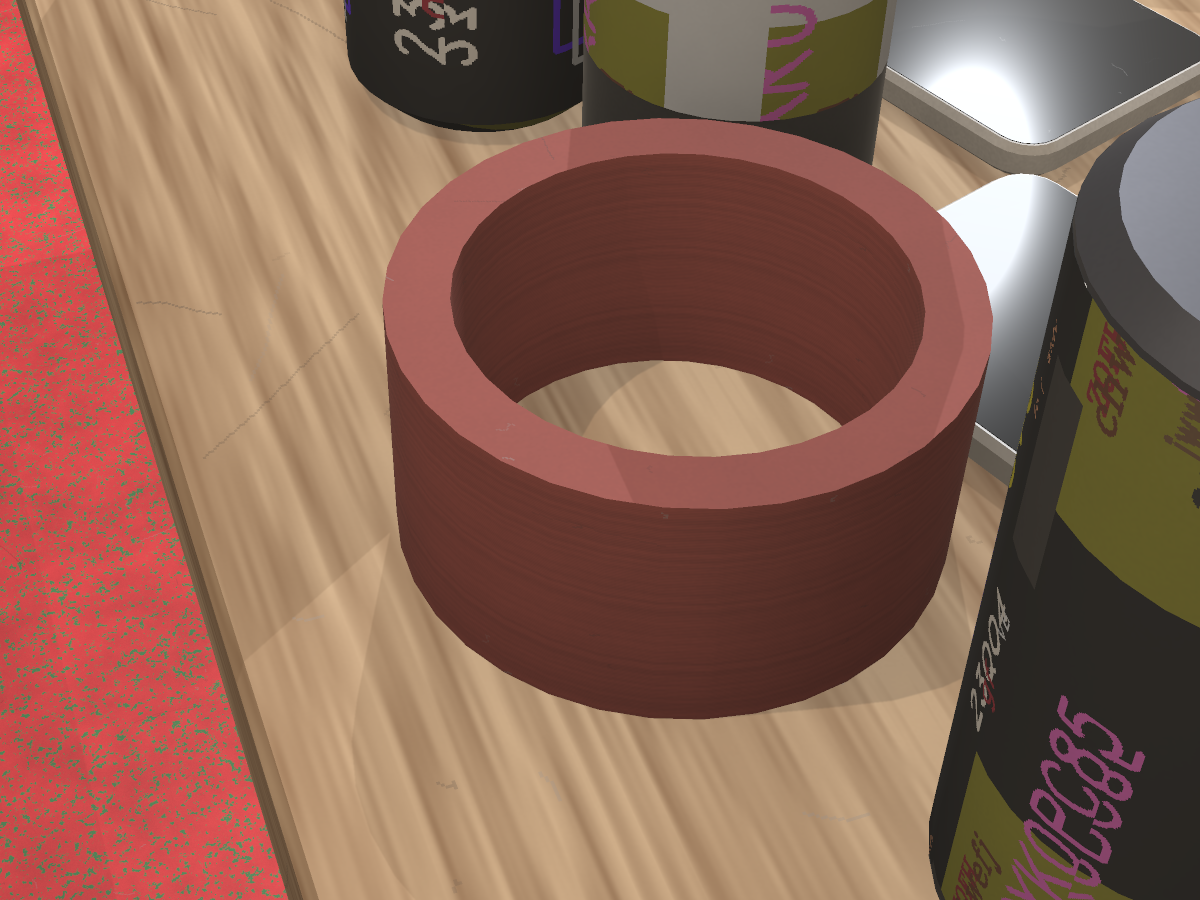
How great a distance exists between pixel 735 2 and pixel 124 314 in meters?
0.133

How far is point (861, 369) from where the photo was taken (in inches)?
13.80

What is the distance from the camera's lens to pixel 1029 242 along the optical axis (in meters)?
0.392

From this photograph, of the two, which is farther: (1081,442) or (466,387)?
(466,387)

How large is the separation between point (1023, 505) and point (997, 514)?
115mm

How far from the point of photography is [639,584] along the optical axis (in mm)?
292

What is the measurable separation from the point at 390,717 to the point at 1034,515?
12.2 centimetres

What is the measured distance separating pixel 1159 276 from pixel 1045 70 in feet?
0.811

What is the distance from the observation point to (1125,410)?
8.10 inches

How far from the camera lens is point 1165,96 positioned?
43.6 cm

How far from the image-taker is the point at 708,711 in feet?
1.025

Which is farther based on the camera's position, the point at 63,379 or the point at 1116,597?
the point at 63,379

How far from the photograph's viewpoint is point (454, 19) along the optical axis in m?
0.403

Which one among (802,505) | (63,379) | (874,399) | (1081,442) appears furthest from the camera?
(63,379)

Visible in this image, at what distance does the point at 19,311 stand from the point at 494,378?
1.424 m

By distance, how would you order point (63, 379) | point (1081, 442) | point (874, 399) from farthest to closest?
1. point (63, 379)
2. point (874, 399)
3. point (1081, 442)

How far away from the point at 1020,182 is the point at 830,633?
0.139 metres

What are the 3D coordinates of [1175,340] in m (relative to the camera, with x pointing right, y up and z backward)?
(0.058, 0.011, -0.198)

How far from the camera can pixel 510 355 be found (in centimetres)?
35.6

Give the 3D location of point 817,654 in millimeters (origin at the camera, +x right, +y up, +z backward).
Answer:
(34, -32, -310)

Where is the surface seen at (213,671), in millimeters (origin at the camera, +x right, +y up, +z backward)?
(-277, -159, -1410)

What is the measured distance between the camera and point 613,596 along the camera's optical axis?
0.969 ft
